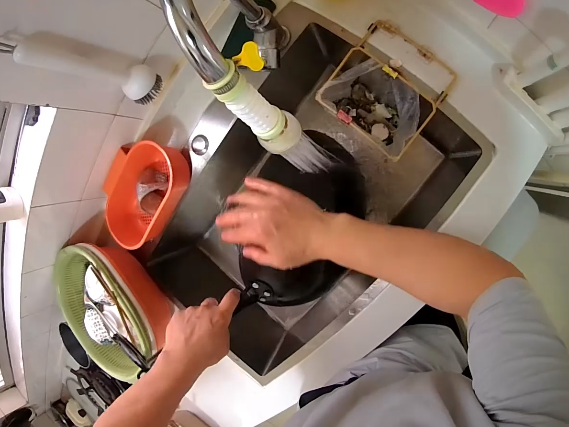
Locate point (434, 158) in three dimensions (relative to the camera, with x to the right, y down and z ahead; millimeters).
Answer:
(324, -114, 569)

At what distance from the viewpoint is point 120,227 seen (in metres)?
0.550

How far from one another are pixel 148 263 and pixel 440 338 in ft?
2.043

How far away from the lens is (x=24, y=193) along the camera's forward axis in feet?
1.231

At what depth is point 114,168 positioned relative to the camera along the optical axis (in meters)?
0.503

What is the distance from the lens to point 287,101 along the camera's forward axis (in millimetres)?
701

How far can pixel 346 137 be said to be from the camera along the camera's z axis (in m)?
0.632

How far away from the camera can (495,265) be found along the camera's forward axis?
265mm

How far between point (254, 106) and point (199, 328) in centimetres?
27.8

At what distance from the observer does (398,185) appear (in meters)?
0.607

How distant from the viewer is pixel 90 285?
507 millimetres

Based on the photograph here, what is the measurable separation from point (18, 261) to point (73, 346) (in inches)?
13.23

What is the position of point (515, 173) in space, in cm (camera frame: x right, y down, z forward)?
(37.2, -5.6, 36.6)

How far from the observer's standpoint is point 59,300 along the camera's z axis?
554mm

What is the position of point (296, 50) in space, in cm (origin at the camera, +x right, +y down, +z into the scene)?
(2.8, -36.0, 58.6)
